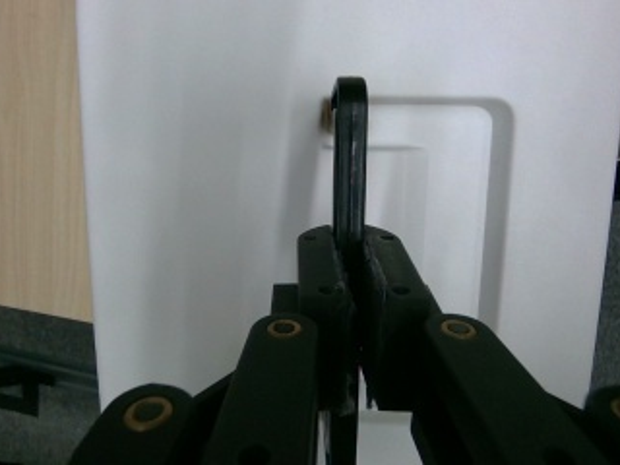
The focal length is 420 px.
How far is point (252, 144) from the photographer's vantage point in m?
0.123

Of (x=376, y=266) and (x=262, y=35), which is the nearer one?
(x=376, y=266)

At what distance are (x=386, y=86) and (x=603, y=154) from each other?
0.059 metres

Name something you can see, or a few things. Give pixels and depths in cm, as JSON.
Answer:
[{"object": "white lid", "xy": [217, 194], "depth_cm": 12.9}]

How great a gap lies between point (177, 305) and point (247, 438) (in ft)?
0.323

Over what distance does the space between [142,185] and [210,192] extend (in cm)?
2.2

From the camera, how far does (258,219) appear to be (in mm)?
129

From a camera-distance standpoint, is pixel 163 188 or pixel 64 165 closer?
pixel 163 188

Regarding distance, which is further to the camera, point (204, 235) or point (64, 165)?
point (64, 165)

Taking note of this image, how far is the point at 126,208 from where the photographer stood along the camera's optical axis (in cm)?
13.5

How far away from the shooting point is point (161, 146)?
0.418 feet

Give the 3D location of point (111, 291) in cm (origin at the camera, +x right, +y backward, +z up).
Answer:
(-6.9, -14.4, -2.0)

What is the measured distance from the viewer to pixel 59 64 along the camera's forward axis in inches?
12.12

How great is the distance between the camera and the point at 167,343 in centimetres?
14.5

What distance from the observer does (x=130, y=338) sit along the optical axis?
14.7 centimetres

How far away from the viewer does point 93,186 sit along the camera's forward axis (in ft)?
0.441

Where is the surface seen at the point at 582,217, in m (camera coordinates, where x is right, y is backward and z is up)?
(0.074, -0.114, 0.004)

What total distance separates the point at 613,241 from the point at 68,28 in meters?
1.006
